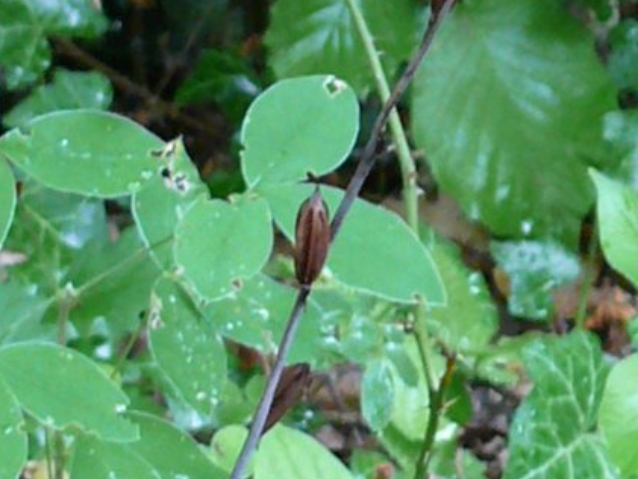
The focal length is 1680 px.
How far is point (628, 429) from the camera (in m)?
0.42
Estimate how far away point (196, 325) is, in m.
0.42
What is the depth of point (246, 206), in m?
0.39
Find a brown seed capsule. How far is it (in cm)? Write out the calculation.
Pixel: (311, 238)
Edge pixels: (306, 287), (317, 187)
Size in pixels = √((317 − 306)² + (287 − 187)²) = 101 px
True size ≈ 2.0 cm
Distance from the camera = focal length × true size / size in pixels = 1680 × 2.0 / 101 = 33.3 cm
